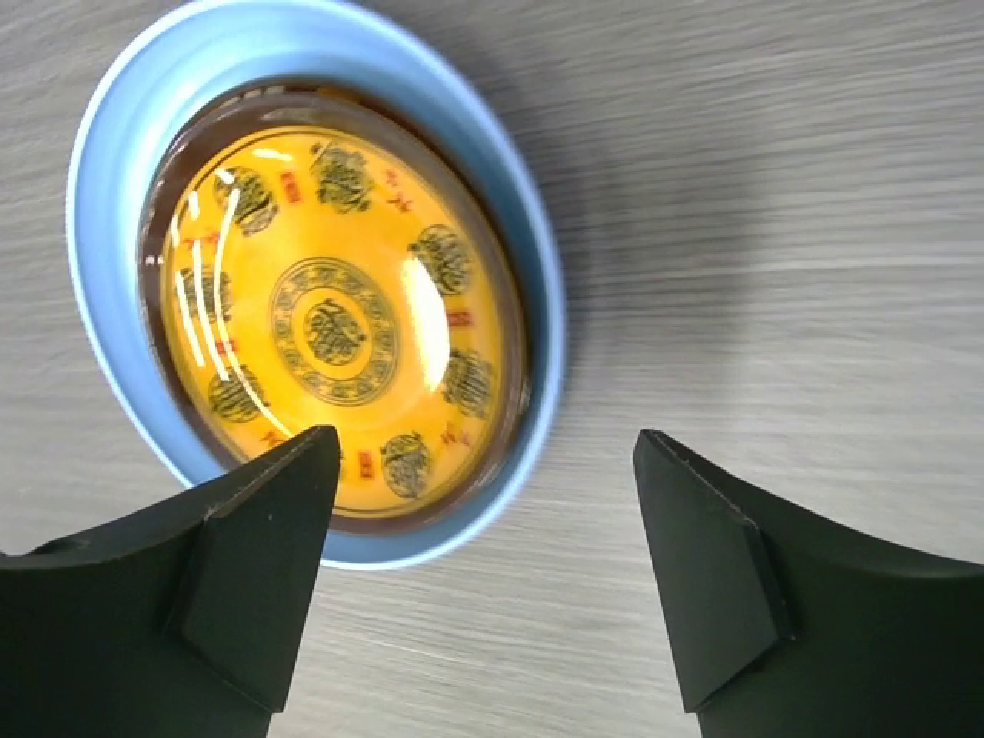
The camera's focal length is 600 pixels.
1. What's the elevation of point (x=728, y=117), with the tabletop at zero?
0.000 m.
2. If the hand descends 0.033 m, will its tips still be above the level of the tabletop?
Yes.
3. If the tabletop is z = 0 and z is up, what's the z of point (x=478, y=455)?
0.023 m.
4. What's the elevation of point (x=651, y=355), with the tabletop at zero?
0.000 m.
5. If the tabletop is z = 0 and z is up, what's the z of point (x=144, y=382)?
0.022 m.
